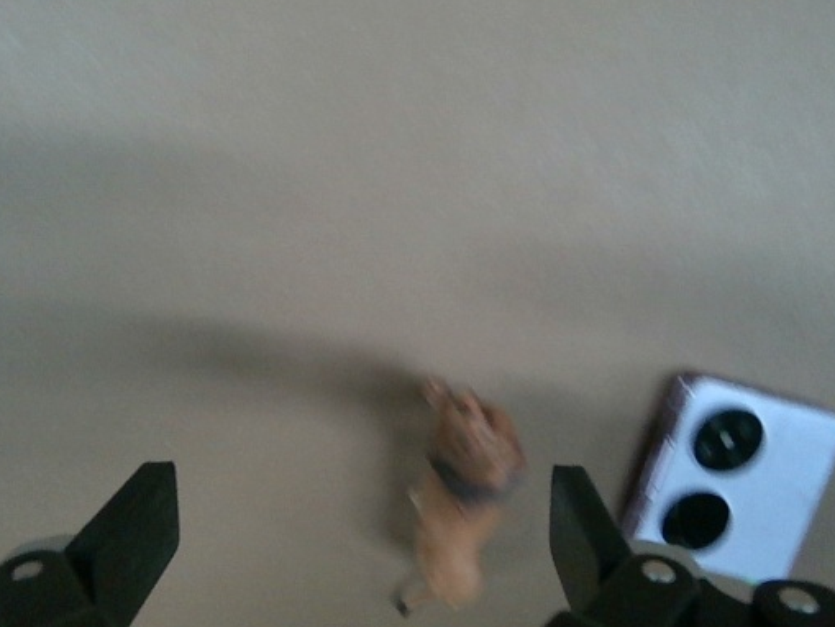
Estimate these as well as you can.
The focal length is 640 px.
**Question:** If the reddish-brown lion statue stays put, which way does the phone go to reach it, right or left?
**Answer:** left

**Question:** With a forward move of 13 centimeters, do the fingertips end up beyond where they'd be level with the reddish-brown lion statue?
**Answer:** yep

